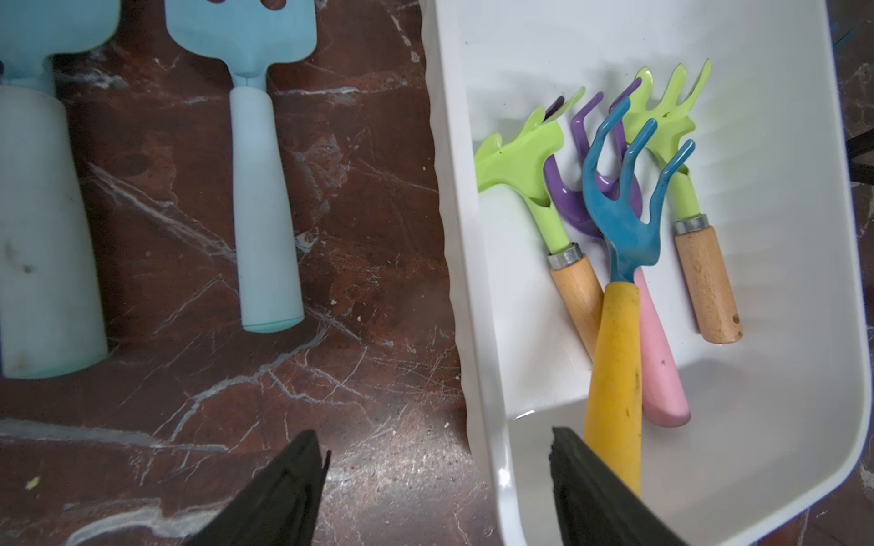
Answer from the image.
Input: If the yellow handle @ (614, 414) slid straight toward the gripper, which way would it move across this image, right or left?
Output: left
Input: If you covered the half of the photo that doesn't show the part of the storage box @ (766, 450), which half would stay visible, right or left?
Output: right
